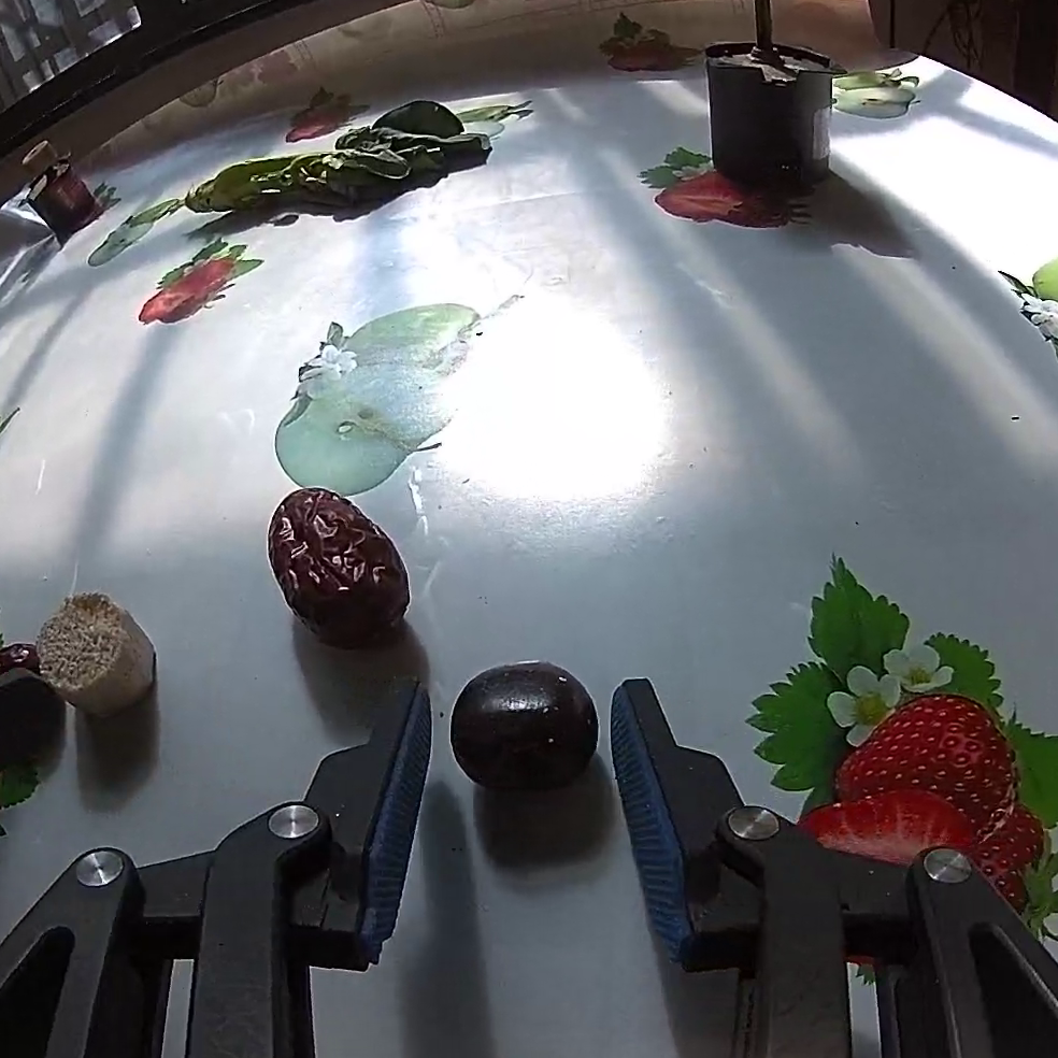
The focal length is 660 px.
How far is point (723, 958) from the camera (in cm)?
6.4
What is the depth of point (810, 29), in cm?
37.6
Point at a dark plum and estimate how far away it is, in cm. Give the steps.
Position in the image: (523, 726)
Opposite edges: (451, 726), (598, 726)
Size in the image = 598 − 451 = 147 px
True size ≈ 2.7 cm
Depth = focal length × true size / size in the image = 660 × 2.7 / 147 = 12.1 cm
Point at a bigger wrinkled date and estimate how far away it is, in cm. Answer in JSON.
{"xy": [338, 567], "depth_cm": 13.7}
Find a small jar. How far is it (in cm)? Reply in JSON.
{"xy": [60, 196], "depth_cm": 47.1}
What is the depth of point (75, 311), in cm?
33.5
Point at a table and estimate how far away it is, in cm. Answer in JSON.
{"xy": [741, 427], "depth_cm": 16.9}
